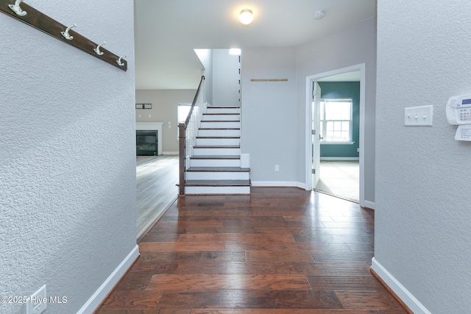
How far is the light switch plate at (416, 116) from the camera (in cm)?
121.3
